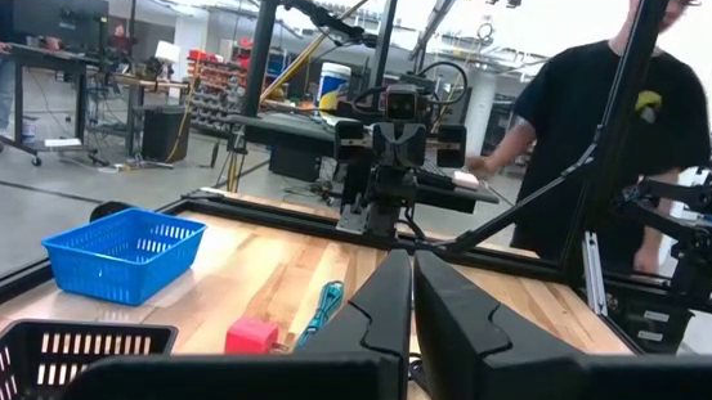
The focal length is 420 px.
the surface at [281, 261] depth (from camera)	48.7 centimetres
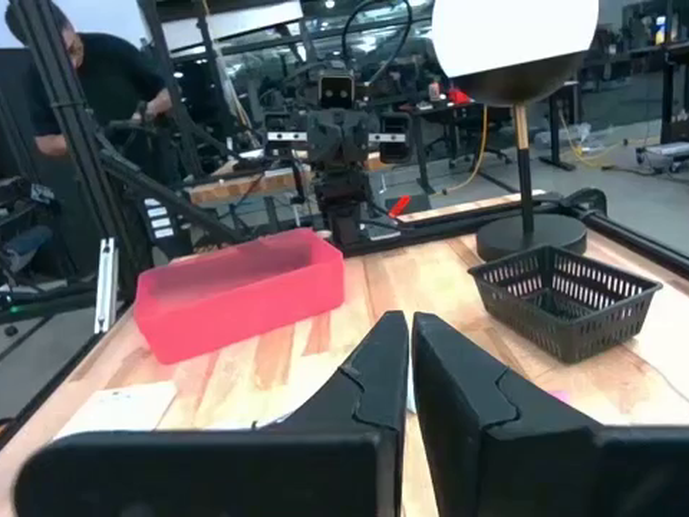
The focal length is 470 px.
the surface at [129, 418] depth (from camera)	43.9 centimetres
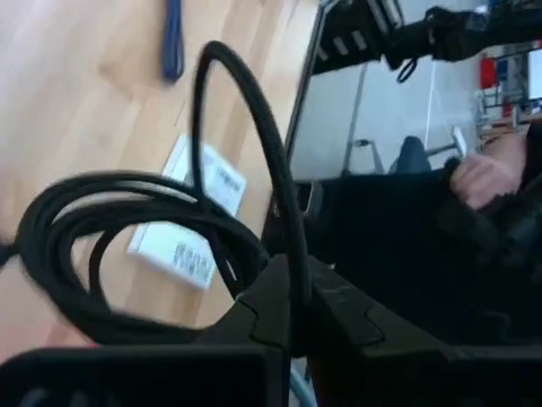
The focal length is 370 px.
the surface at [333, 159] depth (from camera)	233.7 centimetres
